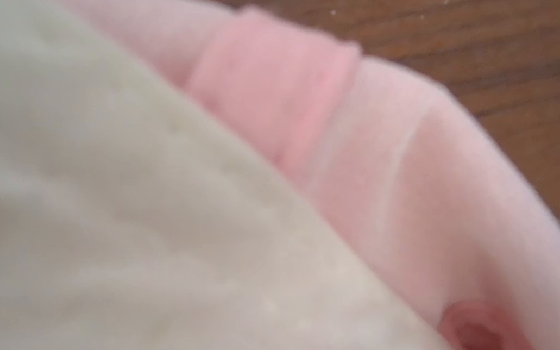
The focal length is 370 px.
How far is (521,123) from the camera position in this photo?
9.9 cm

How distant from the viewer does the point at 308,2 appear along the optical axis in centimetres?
10.6

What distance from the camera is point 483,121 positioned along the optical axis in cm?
9.9

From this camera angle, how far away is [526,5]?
0.10 metres
